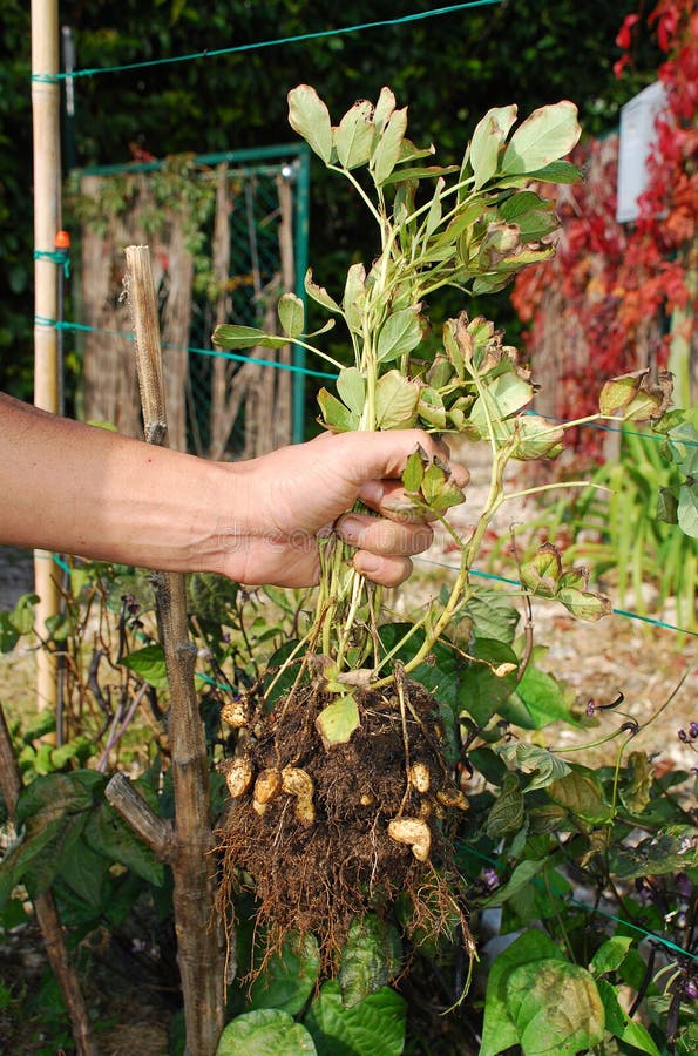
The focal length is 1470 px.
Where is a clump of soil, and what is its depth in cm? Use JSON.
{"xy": [343, 819], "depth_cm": 96.2}
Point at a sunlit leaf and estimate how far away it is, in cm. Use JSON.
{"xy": [489, 142], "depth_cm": 92.3}
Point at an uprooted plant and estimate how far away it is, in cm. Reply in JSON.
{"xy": [354, 662], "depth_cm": 101.8}
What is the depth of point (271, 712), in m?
1.02
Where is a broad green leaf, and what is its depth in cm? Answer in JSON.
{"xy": [486, 681], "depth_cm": 113.6}
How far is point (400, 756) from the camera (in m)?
0.98
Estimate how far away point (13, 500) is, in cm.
101.5
